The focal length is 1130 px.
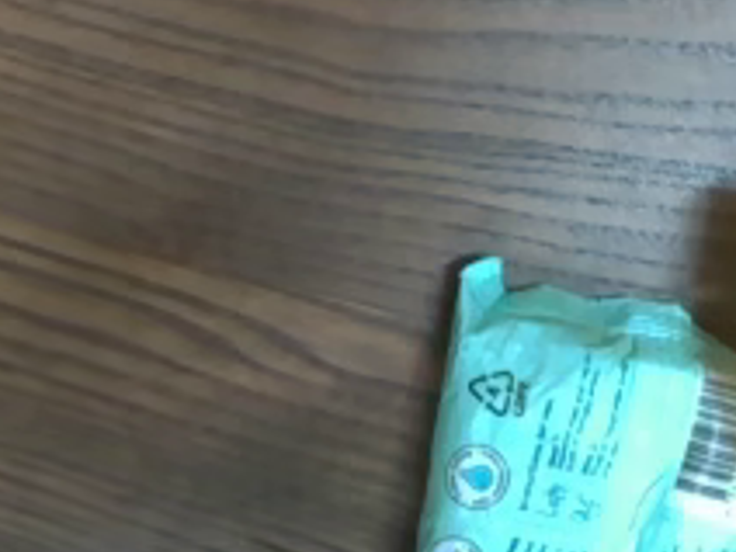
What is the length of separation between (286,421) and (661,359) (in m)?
0.083

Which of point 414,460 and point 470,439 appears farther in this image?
point 414,460

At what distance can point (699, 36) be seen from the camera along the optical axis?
0.242m

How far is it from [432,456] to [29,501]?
0.096 meters

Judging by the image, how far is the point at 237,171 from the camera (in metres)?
0.250

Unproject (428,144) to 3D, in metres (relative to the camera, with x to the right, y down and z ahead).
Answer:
(0.013, -0.029, 0.247)

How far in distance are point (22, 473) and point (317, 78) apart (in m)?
0.113

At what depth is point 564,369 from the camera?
8.95 inches

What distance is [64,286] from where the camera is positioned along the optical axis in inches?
10.00

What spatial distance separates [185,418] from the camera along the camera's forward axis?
25.5 centimetres

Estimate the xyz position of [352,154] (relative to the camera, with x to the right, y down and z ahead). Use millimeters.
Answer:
(-4, -27, 248)

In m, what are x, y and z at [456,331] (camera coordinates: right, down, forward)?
(0.018, 0.012, 0.236)

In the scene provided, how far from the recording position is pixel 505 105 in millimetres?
245

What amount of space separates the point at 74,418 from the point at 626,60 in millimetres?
146

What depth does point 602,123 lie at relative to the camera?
244 mm

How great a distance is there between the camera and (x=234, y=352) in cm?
25.3

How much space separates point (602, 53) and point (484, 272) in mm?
53

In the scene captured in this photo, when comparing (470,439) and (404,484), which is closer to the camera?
(470,439)

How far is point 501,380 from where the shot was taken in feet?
0.746

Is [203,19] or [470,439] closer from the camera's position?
[470,439]
